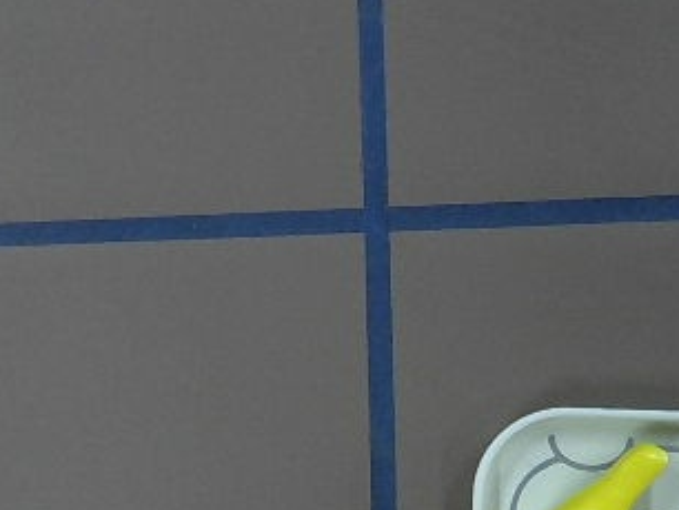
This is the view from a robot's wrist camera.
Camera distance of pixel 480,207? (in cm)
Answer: 41.1
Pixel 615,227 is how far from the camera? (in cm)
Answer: 40.7
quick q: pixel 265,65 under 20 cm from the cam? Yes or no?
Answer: No
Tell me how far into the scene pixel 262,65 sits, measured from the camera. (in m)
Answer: 0.422
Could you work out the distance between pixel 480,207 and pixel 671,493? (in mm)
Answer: 132
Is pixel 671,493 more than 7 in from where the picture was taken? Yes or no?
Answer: Yes
